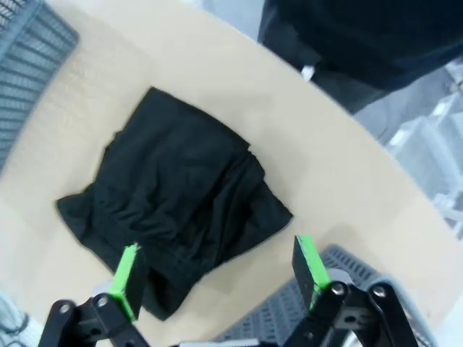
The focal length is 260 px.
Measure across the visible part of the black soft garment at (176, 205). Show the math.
Physical span ≈ 20.0 cm
Endpoints: (112, 141), (230, 259)
Span in the image = √((230 - 112)² + (259 - 141)²) = 167 px
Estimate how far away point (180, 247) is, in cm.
27.9
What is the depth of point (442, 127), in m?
1.181
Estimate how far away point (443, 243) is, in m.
0.340
